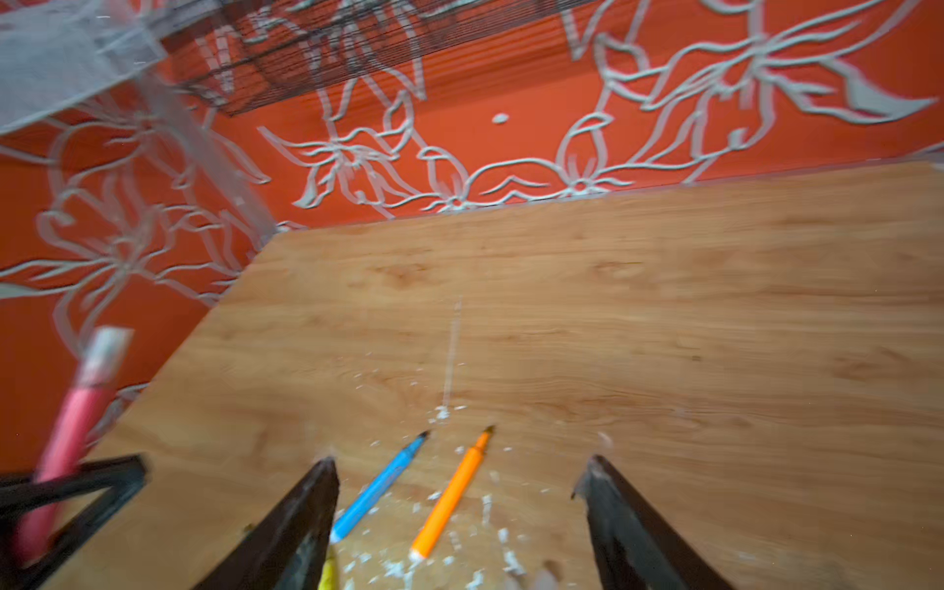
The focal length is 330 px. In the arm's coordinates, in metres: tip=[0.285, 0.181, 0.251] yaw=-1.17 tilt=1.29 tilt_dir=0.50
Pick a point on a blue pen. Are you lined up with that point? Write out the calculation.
Blue pen: at (345, 523)
Spot straight below the gripper: (557, 586)
Offset right in the picture ≈ -0.190 m
Offset up in the picture ≈ 0.050 m
Picture right, in the arm's axes = (cos(yaw), sin(yaw)) = (cos(-1.17), sin(-1.17)) = (0.390, -0.921)
Picture up, in the arm's axes = (-sin(yaw), cos(yaw)) = (0.921, 0.390)
Move = offset right × picture right + offset up × picture up = -0.190 × (0.390, -0.921) + 0.050 × (0.921, 0.390) = (-0.028, 0.194) m
Goal = tip + move = (0.285, 0.181) + (-0.028, 0.194) = (0.257, 0.375) m
Distance to move = √((-0.028)² + 0.194²) = 0.196 m
Lined up (within 0.02 m)? 0.196 ≥ 0.02, so no
